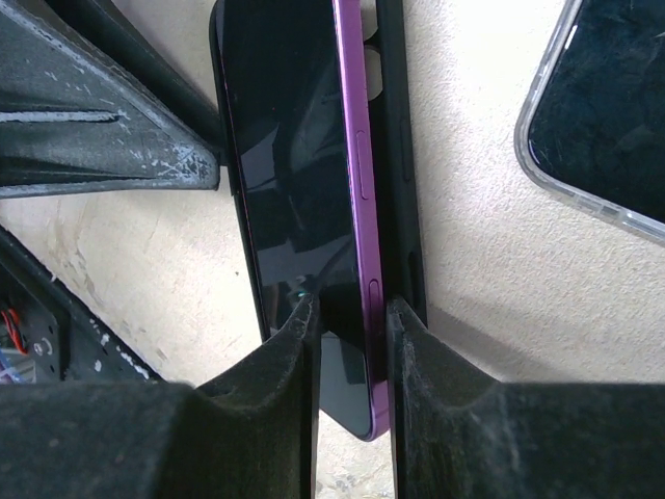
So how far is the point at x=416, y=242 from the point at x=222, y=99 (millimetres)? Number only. 89
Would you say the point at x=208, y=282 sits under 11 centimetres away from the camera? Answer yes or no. no
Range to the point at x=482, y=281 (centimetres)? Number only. 13.8
